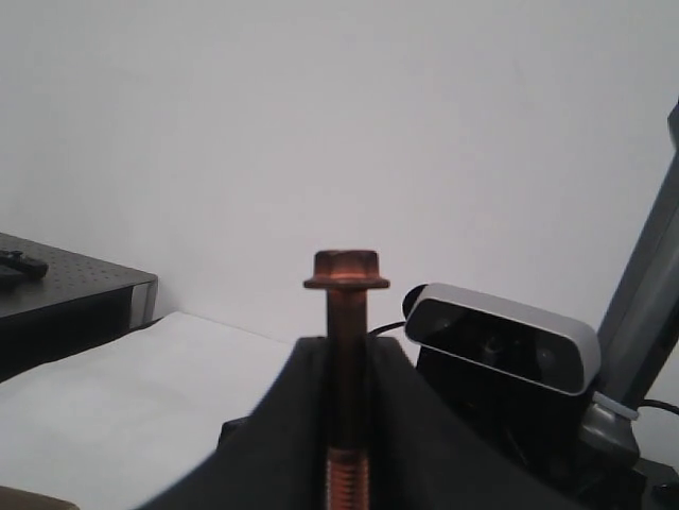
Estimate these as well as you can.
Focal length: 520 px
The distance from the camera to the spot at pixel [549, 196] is 74 cm.
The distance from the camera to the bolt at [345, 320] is 12 cm.
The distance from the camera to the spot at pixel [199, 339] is 80 cm.
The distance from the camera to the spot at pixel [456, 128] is 77 cm.
